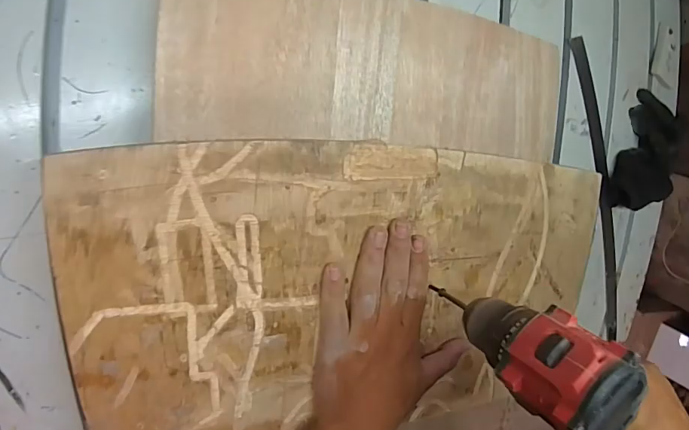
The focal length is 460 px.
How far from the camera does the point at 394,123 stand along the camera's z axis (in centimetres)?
36.5

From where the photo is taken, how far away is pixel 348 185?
34.0cm

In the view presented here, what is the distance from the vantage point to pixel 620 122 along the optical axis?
1.828 ft

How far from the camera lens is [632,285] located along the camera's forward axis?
0.65 m

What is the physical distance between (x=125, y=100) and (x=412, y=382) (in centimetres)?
32.4

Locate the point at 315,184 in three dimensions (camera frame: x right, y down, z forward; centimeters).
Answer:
(-2.0, -2.2, 32.9)

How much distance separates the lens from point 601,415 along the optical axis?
0.19m

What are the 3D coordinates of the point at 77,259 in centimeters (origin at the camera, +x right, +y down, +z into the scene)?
(-17.4, 2.1, 26.8)

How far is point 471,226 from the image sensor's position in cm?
39.5

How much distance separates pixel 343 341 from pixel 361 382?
36mm

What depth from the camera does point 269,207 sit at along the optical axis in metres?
0.32

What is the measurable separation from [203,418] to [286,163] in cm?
20.8

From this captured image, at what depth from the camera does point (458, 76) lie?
0.38m

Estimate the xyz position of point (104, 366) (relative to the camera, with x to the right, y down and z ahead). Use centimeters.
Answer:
(-17.4, 10.1, 28.8)

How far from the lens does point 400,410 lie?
1.148ft
